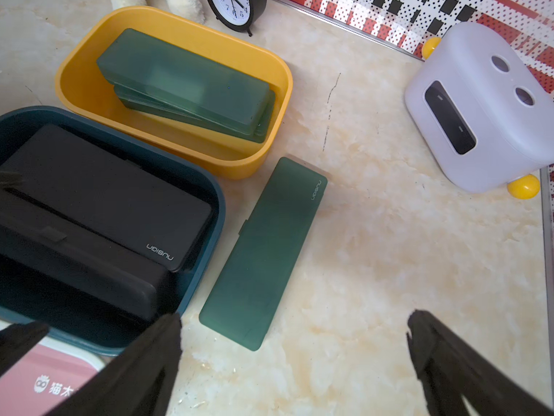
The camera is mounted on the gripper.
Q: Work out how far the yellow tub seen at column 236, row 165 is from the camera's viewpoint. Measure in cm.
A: approximately 26.5 cm
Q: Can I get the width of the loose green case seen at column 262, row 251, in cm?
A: approximately 7.0 cm
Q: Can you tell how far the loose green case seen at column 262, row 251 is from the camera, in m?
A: approximately 0.276 m
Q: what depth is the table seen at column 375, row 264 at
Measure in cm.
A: approximately 31.1 cm
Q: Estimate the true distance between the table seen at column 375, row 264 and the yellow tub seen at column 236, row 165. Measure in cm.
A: approximately 20.6 cm
